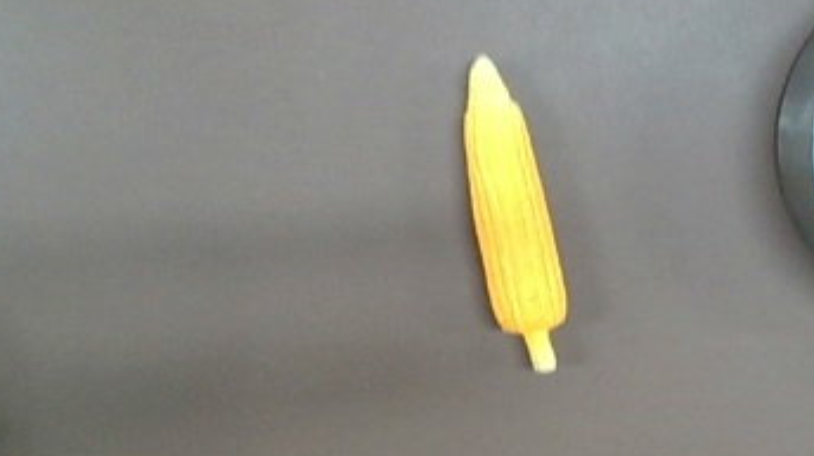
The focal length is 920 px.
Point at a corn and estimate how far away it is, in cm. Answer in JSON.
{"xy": [514, 232], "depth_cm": 58.3}
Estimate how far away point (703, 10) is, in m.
0.601
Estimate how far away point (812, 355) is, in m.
0.636
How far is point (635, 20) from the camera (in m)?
0.602
